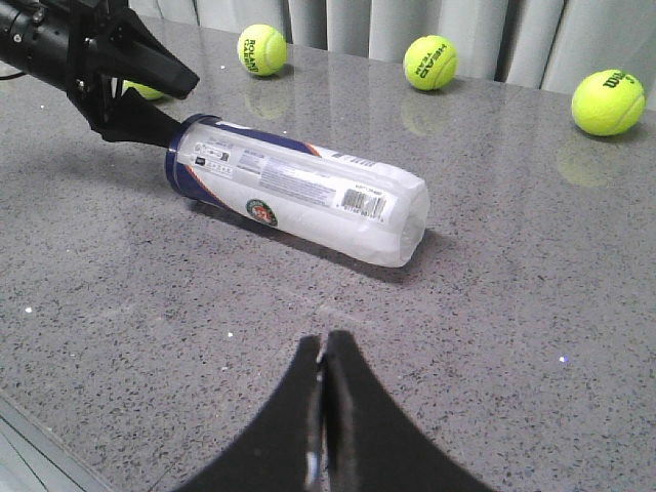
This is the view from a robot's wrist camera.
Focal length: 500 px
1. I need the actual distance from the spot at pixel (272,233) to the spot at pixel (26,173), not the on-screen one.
Around 286mm
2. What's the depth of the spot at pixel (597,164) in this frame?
Around 498mm
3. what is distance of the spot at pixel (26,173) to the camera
Around 525mm
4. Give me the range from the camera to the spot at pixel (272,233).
Around 429mm
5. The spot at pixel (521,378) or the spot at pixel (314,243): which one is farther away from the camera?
The spot at pixel (314,243)
